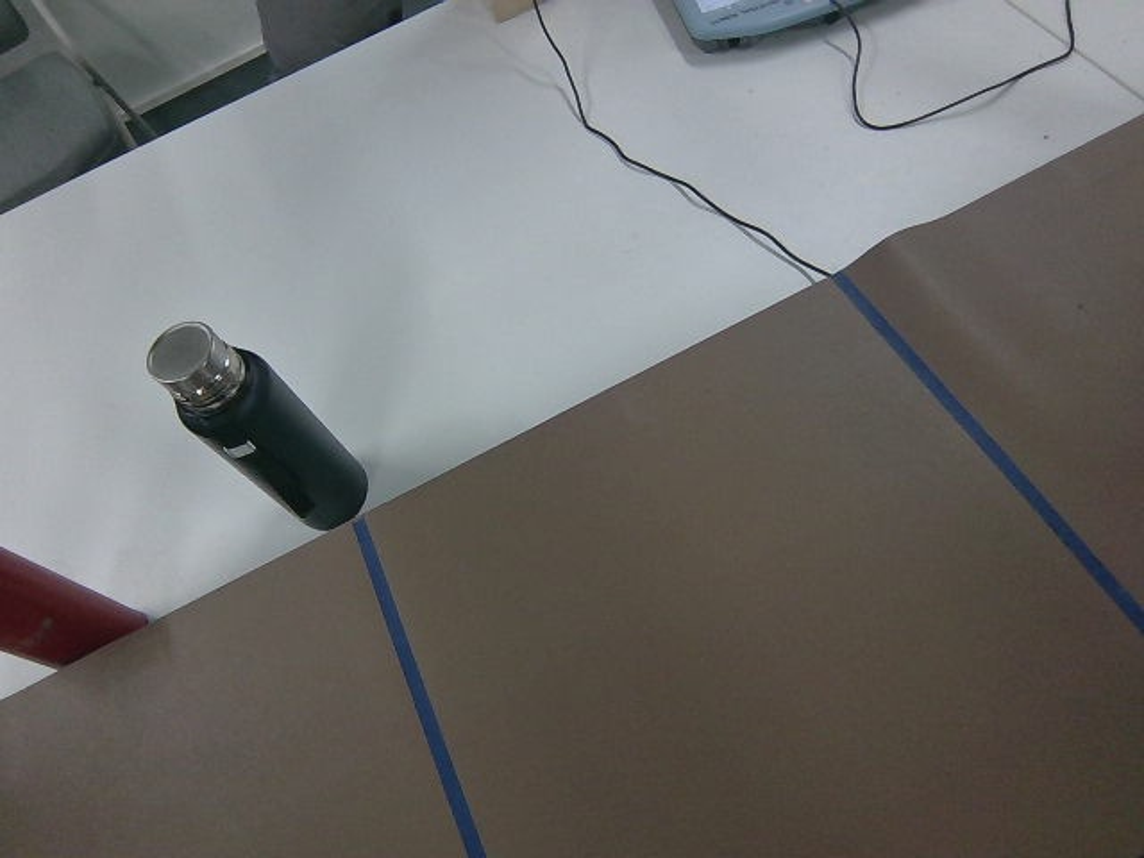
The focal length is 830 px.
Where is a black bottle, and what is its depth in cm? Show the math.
Location: (233, 401)
Edges: (225, 457), (291, 391)
Apparent span = sqrt((291 - 225)**2 + (457 - 391)**2) = 93 px
True span ~ 6.6 cm
Distance = focal length * true span / apparent span = 830 * 6.6 / 93 = 58.9 cm
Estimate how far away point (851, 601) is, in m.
0.51
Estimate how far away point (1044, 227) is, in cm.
61.0
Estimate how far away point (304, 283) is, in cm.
86.3
